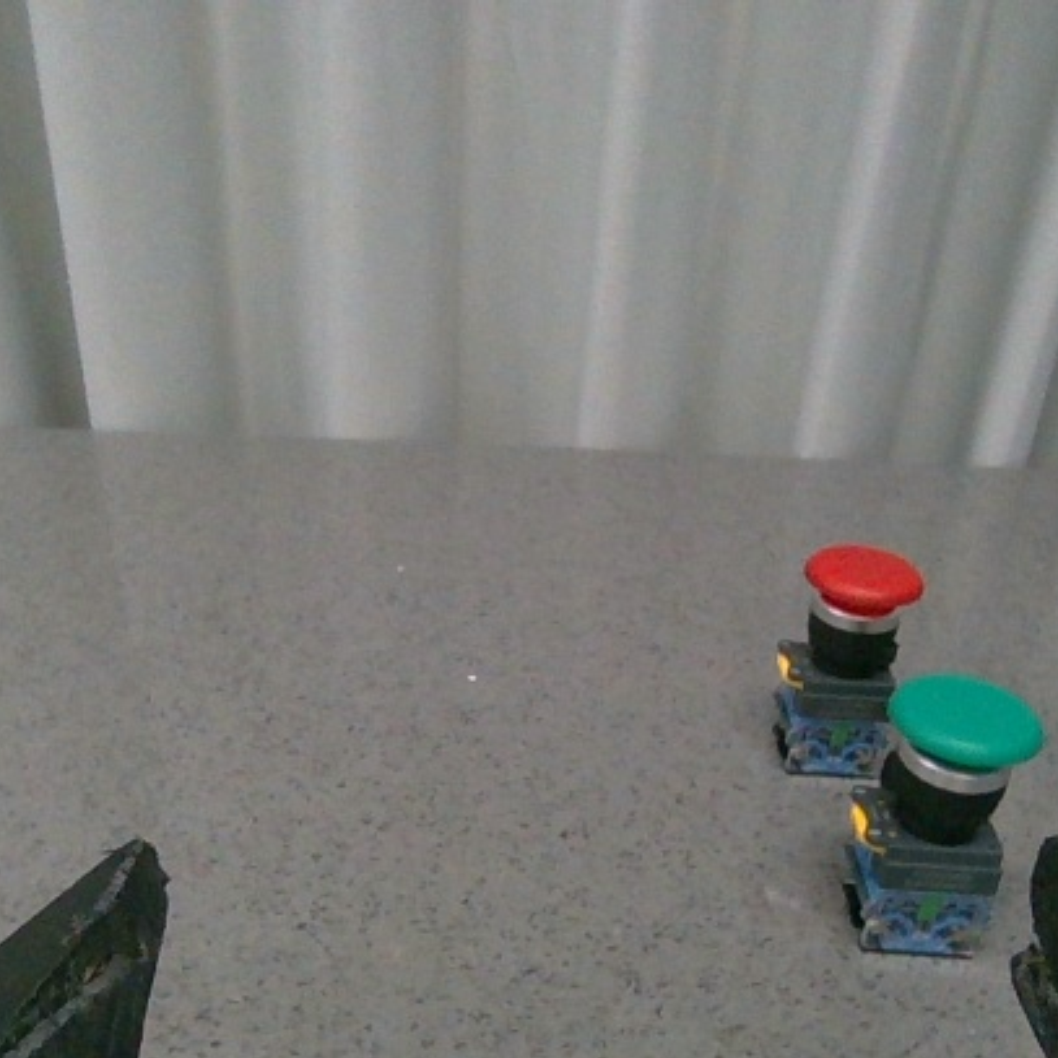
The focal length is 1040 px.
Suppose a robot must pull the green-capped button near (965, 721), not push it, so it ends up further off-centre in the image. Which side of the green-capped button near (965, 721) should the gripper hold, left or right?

right

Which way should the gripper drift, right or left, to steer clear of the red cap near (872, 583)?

left

